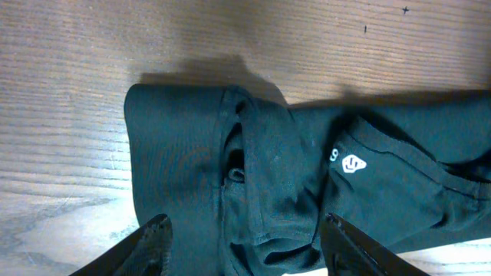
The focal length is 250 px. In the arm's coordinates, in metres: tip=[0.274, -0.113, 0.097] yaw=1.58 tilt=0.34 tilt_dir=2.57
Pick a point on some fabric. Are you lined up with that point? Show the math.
Fabric: at (248, 165)
Where the gripper would land: (222, 164)
Offset right in the image ≈ 0.016 m
Offset up in the image ≈ 0.002 m
Image right, in the arm's axes = (cos(yaw), sin(yaw)) = (cos(1.58), sin(1.58)) = (-0.009, 1.000)
Image up, in the arm's axes = (-sin(yaw), cos(yaw)) = (-1.000, -0.009)
Move = offset right · image right + offset up · image up = 0.016 · (-0.009, 1.000) + 0.002 · (-1.000, -0.009) = (-0.002, 0.016) m
Target = tip + move = (0.274, -0.113) + (-0.002, 0.016) = (0.272, -0.097) m
Length of the move = √((-0.002)² + 0.016²) = 0.016 m
Lined up (within 0.02 m)? 0.016 < 0.02, so yes
